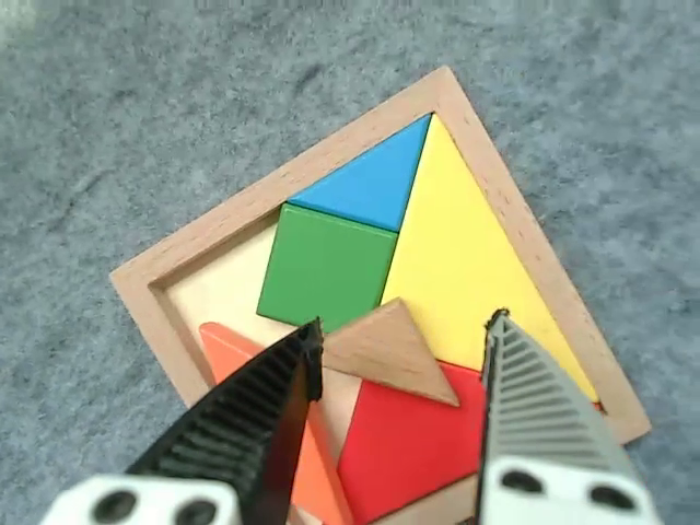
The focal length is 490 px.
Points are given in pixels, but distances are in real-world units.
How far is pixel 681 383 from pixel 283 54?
15.5 cm

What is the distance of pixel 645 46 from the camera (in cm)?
14.0

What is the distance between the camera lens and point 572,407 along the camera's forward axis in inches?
3.55

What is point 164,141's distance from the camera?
0.16 meters

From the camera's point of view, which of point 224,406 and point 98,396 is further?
point 98,396

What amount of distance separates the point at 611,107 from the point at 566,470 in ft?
0.36

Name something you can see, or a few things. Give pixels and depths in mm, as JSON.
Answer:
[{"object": "red triangle", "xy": [409, 444], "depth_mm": 149}, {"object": "plain wooden triangle", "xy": [389, 349], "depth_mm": 141}, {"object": "square wooden tray", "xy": [275, 188], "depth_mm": 147}, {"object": "large yellow triangle", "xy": [459, 252], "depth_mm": 142}, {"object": "blue triangle", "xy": [368, 182], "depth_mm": 143}, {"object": "green square", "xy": [327, 268], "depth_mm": 146}]

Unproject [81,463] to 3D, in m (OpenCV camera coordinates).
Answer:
(-0.093, 0.070, 0.172)

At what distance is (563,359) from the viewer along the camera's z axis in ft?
0.47

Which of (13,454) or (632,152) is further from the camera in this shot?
(13,454)

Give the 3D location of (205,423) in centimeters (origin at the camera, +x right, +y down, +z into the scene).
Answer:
(-2.6, 3.0, 9.1)

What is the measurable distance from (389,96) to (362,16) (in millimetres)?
25

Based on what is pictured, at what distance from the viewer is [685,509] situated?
14.9cm

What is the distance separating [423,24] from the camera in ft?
0.48

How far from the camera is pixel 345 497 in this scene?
15.4 centimetres

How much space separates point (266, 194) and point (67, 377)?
9.6 centimetres

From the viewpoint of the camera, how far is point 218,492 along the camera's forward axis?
0.07 meters
